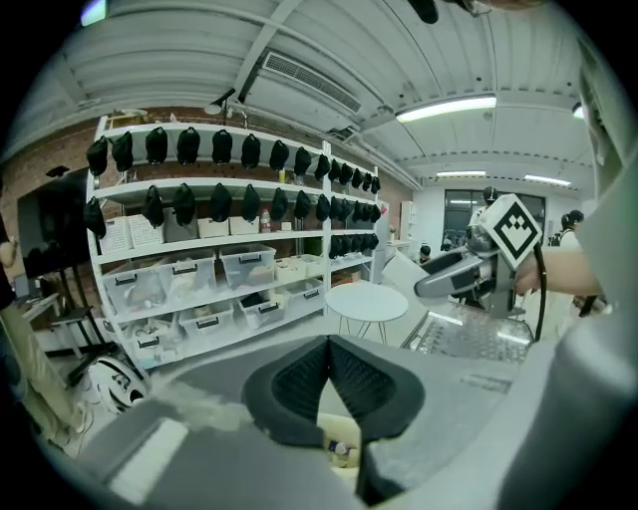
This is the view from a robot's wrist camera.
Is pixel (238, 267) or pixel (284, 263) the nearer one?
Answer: Pixel (238, 267)
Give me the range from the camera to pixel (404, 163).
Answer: 3.133 meters
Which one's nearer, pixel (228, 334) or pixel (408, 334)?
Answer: Pixel (228, 334)
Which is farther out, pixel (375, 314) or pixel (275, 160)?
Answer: Pixel (275, 160)
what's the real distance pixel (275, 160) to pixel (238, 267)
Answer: 0.896 meters
